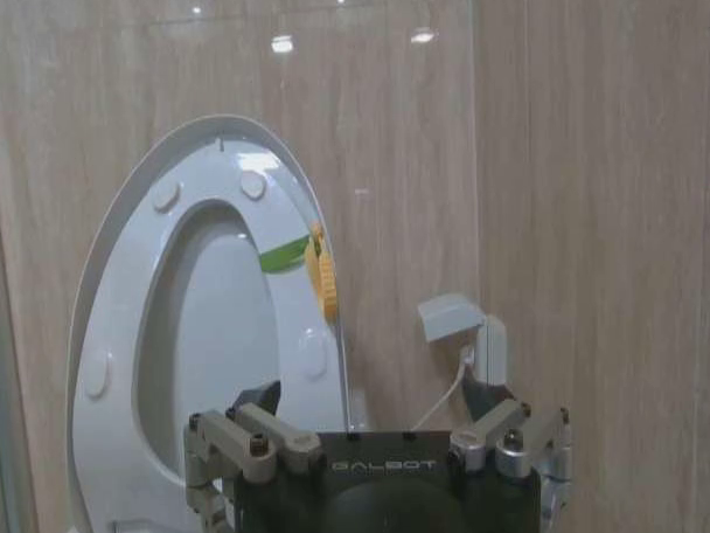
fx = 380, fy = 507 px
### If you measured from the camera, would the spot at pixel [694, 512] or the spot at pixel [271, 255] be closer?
The spot at pixel [694, 512]

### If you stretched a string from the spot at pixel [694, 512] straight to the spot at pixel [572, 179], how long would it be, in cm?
Roughly 28.8 centimetres

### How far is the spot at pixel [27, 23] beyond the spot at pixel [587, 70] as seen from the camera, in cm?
Roughly 38.5 centimetres

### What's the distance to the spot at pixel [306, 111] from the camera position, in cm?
Roughly 82.8 centimetres

